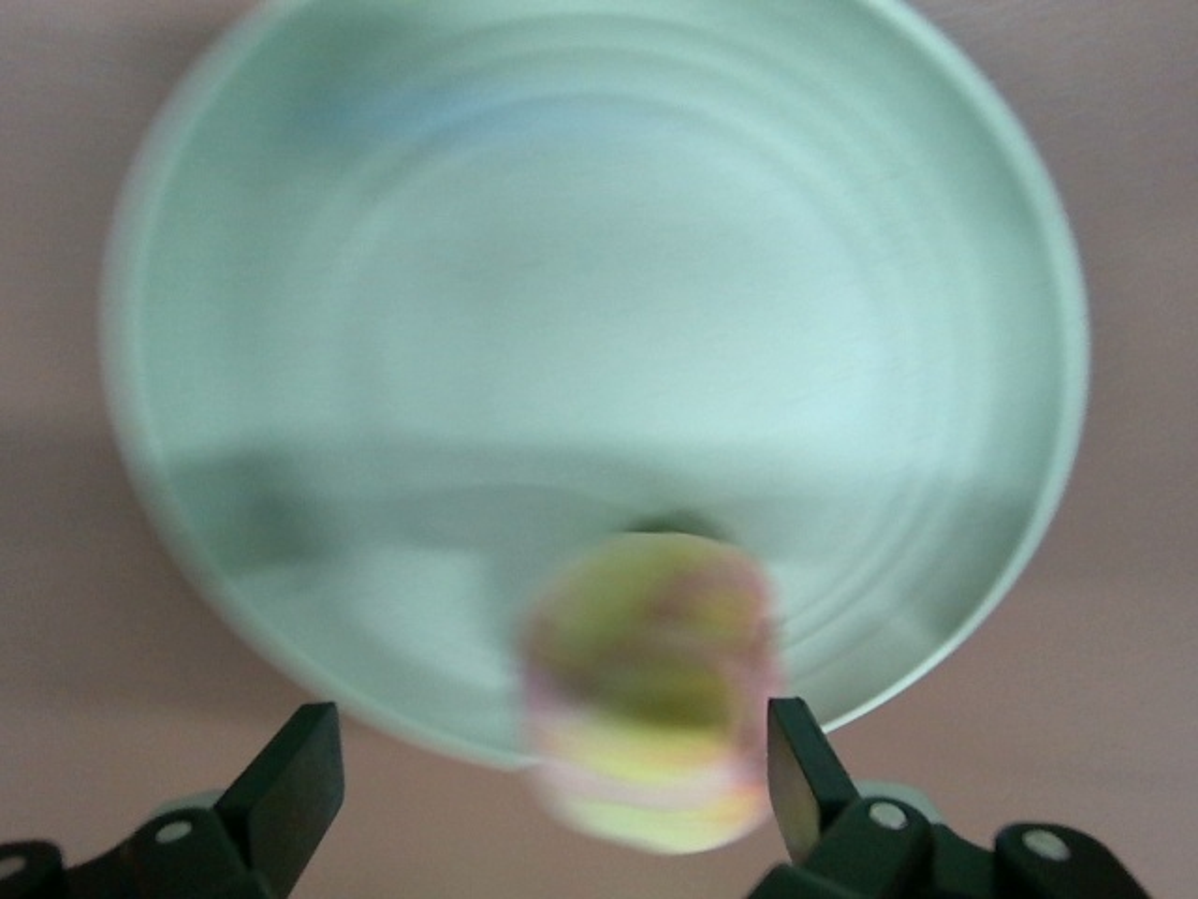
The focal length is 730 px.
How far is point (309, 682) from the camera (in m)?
0.25
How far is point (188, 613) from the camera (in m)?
0.24
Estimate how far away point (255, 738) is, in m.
0.27
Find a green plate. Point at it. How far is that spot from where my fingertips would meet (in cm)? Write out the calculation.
Where the fingertips would meet: at (555, 716), depth ≈ 16.4 cm
Green plate: at (562, 281), depth ≈ 17.0 cm
Forward = object depth - fingertip depth = 17.0 - 16.4 = 0.6 cm
Right of the fingertips ≈ 0.1 cm
Down from the fingertips ≈ -10.0 cm
Straight-line distance = sqrt(forward^2 + right^2 + down^2) = sqrt(0.6^2 + 0.1^2 + (-10.0)^2) = 10.0 cm
